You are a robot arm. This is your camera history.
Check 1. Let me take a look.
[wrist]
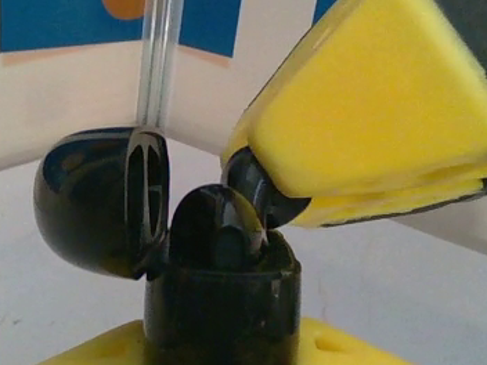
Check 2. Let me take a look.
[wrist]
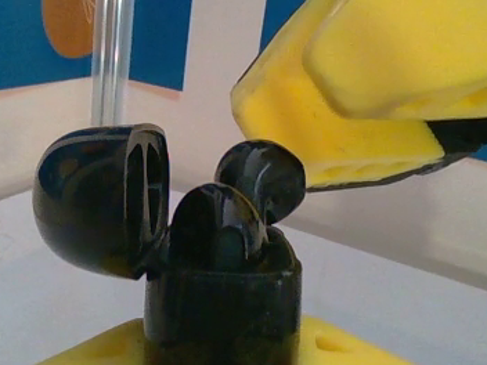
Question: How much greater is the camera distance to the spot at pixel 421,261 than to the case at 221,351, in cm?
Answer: 63.0 cm

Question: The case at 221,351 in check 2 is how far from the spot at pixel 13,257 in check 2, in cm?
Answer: 52.5 cm

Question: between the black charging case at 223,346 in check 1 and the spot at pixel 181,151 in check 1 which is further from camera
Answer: the spot at pixel 181,151 in check 1

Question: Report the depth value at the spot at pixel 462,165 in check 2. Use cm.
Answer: 64.7 cm

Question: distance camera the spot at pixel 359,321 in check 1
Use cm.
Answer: 46.3 cm

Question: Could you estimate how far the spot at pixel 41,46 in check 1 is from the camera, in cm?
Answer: 64.5 cm

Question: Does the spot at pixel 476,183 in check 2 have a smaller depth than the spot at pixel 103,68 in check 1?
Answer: yes

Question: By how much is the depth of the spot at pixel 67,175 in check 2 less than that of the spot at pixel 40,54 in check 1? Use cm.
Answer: 58.0 cm

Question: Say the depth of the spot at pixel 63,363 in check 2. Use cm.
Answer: 7.4 cm

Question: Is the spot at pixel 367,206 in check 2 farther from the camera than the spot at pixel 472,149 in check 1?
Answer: yes

